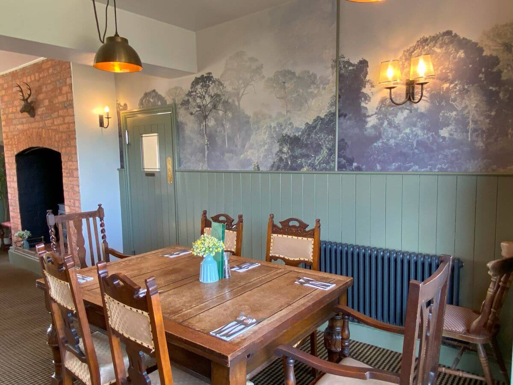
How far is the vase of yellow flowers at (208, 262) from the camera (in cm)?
206.4
